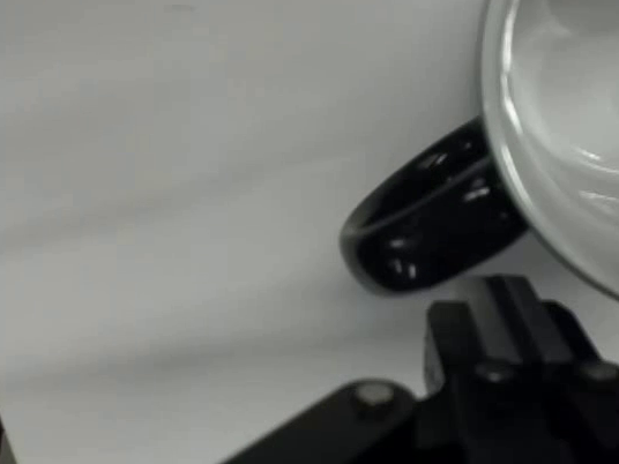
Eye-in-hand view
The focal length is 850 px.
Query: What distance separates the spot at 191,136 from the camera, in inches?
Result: 9.7 in
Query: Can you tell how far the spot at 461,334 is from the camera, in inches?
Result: 6.0 in
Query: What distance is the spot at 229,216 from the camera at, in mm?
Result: 252 mm
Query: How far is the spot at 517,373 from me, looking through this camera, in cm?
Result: 12.9 cm
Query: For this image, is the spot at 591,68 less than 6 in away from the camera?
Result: no
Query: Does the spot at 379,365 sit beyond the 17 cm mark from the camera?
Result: yes
